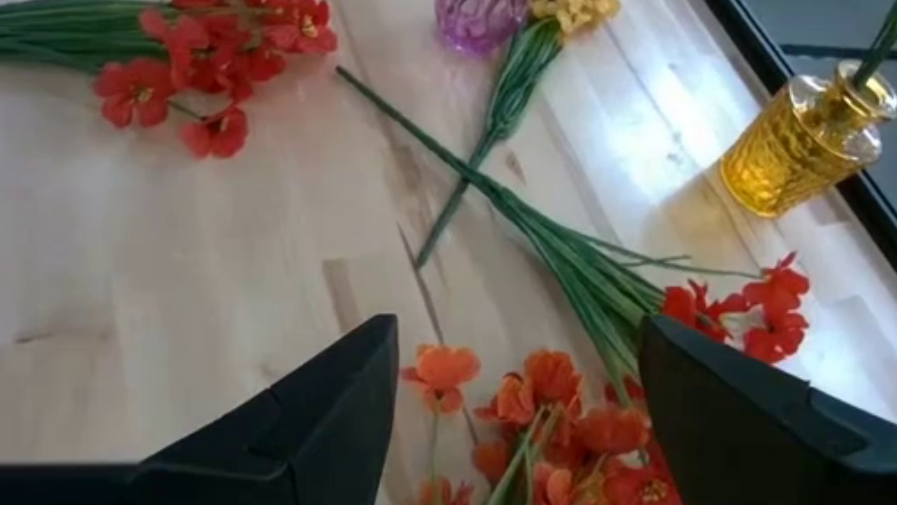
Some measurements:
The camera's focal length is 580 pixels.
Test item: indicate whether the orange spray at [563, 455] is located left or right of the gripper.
Right.
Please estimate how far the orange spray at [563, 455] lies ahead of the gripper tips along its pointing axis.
4 inches.
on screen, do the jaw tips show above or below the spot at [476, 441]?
Above.
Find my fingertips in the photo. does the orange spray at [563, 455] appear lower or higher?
Lower.
